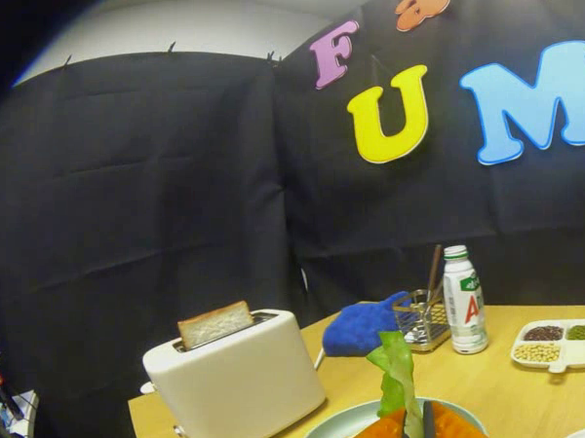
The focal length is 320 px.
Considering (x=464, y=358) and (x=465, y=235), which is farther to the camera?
(x=465, y=235)

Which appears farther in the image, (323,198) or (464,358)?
(323,198)

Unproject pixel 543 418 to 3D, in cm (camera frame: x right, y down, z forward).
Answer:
(24.3, 23.6, 18.9)

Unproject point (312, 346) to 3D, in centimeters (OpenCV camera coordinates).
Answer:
(3.1, 33.1, 68.1)

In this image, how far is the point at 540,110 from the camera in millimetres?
468

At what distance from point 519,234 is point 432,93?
46.1 cm

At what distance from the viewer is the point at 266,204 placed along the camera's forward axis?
4.219 ft

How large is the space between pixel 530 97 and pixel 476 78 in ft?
0.511

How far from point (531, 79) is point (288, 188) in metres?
0.935

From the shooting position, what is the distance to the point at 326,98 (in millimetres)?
1079

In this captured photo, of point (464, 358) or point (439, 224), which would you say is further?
point (439, 224)

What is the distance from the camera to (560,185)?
0.444m

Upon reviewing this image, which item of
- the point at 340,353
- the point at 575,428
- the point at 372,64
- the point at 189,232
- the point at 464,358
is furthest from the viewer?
the point at 189,232

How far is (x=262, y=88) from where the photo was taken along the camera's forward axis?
1.397m

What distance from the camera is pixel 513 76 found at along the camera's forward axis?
1.692 ft

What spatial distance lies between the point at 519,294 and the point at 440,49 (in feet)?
2.469

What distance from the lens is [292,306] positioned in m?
1.235

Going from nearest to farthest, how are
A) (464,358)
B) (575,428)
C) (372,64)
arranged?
1. (575,428)
2. (464,358)
3. (372,64)

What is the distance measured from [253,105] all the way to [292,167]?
1.416 ft

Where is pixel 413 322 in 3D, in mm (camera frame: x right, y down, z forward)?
(206, 207, 498)

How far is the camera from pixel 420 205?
0.742 metres

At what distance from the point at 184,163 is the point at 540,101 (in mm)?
1141

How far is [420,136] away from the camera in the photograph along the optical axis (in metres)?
0.739
